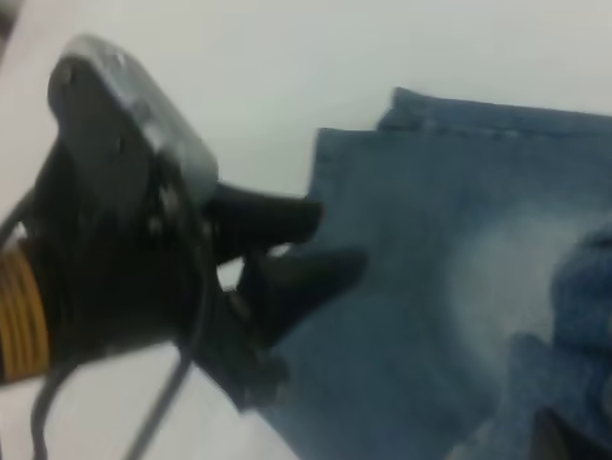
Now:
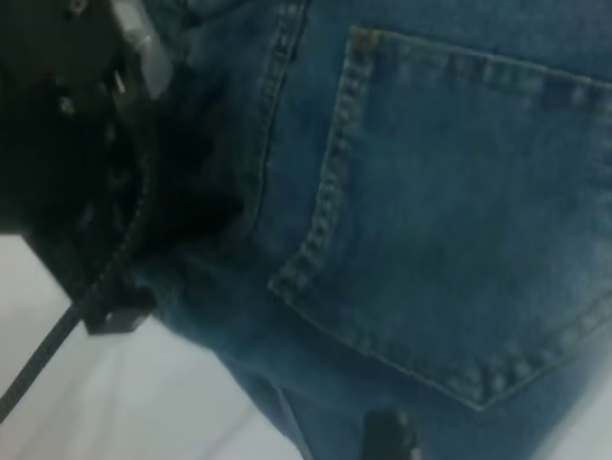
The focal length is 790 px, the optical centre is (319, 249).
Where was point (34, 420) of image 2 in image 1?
out of view
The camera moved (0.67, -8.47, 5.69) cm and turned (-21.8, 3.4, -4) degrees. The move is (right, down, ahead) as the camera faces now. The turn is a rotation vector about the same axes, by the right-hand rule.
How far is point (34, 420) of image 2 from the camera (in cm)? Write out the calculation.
In image 1: out of view, so can't triangulate
Depth ≈ 44.5 cm
